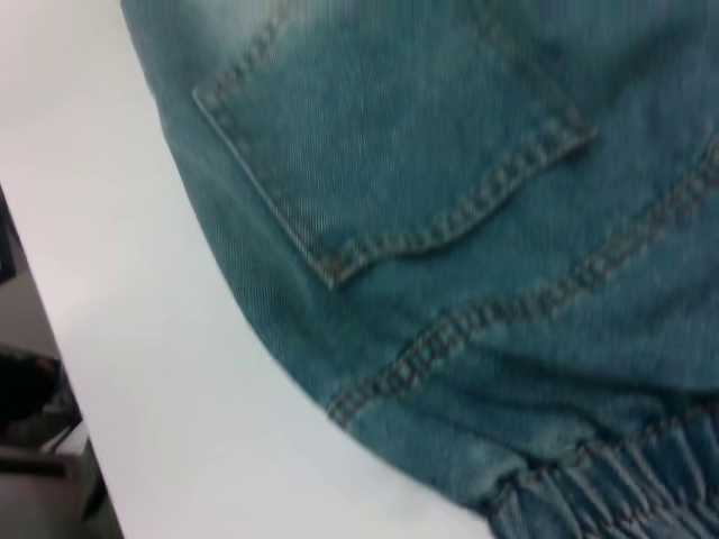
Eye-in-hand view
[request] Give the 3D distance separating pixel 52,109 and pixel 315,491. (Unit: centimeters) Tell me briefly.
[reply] My estimate is 23.1 centimetres.
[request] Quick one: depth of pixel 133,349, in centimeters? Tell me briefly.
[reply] Looks like 27.8 centimetres.
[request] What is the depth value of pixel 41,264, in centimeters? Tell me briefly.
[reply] Its depth is about 30.6 centimetres.
